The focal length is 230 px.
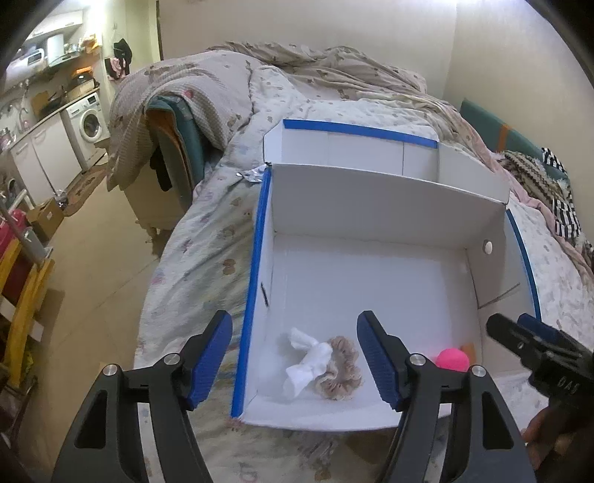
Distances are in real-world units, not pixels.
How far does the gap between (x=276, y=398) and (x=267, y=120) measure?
62.5 cm

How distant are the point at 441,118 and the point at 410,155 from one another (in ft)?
2.30

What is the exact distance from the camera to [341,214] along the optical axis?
0.901 ft

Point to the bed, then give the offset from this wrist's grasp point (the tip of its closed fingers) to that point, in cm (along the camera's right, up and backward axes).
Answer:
[193, 260], offset (-15.0, 2.3, -18.7)

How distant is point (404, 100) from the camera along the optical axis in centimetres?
82.1

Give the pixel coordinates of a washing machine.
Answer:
[89, 119]

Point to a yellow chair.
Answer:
(26,297)

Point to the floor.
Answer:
[93,260]

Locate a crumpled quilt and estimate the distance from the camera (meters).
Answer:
(297, 67), 1.056 meters

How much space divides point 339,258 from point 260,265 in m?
0.15

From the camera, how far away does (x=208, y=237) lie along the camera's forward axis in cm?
34.8

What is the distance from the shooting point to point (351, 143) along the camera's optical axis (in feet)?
1.32

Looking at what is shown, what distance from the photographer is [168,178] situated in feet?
2.13

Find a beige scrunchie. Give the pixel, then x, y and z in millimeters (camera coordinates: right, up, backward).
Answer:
(340, 372), at (50, -130, -223)

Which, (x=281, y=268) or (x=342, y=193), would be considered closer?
(x=342, y=193)

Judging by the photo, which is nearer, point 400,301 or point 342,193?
point 342,193

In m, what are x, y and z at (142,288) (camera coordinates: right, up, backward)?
(-0.667, -0.155, -0.833)

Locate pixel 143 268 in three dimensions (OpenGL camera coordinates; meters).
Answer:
(-0.701, -0.070, -0.892)

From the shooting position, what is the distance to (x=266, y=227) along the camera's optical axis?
0.711ft

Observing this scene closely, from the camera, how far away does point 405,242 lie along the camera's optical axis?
315 mm

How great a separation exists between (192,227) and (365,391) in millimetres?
350

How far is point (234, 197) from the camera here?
424 millimetres

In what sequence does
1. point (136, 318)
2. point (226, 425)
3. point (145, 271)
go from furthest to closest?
1. point (145, 271)
2. point (136, 318)
3. point (226, 425)
